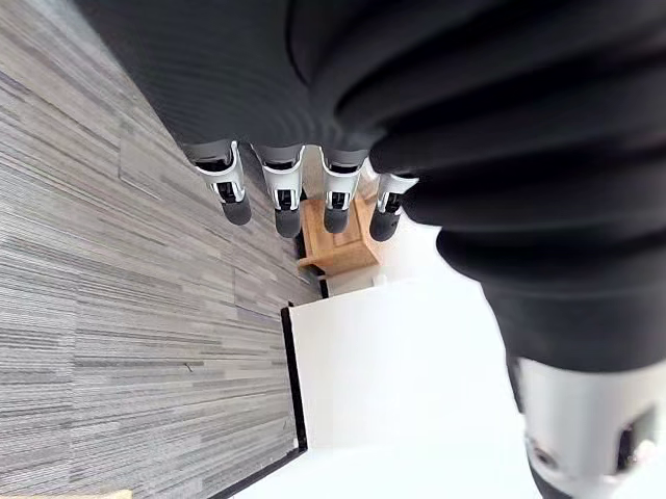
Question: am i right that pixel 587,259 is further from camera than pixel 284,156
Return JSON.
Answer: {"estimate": false}

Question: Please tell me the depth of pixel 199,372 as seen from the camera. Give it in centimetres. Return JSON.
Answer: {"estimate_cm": 86.7}

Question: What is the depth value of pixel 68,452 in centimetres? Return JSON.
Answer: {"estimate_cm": 55.9}

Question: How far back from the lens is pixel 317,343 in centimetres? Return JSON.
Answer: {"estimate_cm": 136.5}

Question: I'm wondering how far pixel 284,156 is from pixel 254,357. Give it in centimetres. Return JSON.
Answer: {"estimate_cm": 106.7}

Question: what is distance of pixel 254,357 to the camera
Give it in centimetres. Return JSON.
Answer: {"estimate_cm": 108.8}

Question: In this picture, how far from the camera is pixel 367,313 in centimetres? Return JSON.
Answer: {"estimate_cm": 131.6}

